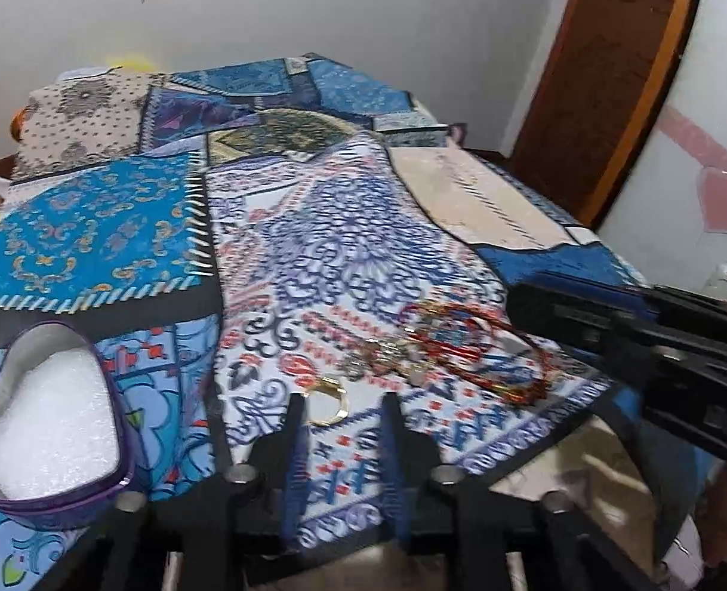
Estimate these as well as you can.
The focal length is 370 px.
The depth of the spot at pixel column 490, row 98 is 180.4cm.
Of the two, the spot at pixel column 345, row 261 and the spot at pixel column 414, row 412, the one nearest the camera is the spot at pixel column 414, row 412.
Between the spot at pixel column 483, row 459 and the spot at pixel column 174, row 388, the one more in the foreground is the spot at pixel column 483, row 459.
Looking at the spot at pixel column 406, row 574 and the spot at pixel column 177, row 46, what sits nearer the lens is the spot at pixel column 406, row 574.
